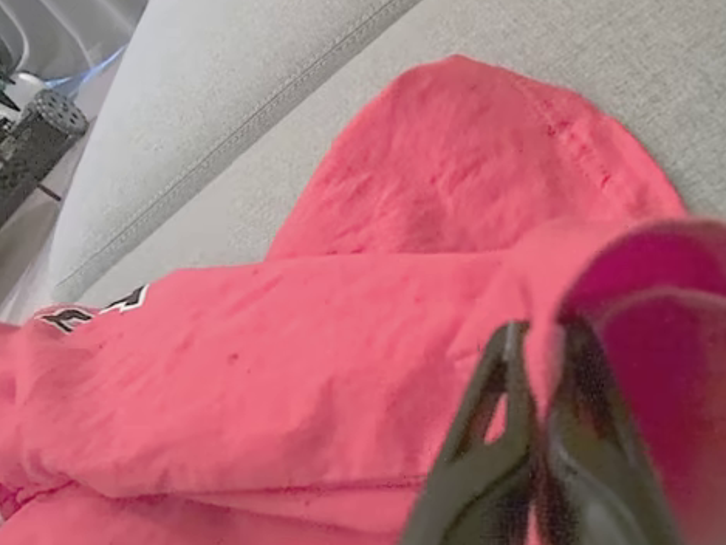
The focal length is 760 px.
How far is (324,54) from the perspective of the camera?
1.862ft

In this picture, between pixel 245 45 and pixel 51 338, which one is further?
pixel 245 45

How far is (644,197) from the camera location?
177 mm

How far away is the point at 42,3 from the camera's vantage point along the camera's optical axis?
3.32 metres

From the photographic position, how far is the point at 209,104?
0.63 m

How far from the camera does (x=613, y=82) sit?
220 millimetres

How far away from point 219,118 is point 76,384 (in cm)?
41.7

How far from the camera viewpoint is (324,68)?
57.1cm

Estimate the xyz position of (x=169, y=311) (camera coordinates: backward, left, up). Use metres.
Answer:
(-0.227, 0.051, -0.010)

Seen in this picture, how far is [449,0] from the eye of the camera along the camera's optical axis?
359 millimetres

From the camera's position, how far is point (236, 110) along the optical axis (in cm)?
60.3

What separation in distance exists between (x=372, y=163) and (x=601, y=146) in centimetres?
6.4

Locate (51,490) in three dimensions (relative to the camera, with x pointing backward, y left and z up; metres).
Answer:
(-0.226, 0.079, -0.056)

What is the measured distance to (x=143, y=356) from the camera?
217 mm

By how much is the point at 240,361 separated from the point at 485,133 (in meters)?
0.08

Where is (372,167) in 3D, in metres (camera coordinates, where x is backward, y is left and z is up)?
(-0.217, -0.003, 0.029)

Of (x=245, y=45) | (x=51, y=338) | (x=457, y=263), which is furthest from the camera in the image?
(x=245, y=45)

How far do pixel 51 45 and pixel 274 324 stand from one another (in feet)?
11.79

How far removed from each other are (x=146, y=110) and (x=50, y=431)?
54.4cm

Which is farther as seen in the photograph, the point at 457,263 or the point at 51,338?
the point at 51,338

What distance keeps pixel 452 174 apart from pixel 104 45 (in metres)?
3.53

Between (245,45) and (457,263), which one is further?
(245,45)

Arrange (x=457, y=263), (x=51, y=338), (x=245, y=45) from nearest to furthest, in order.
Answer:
(x=457, y=263) < (x=51, y=338) < (x=245, y=45)
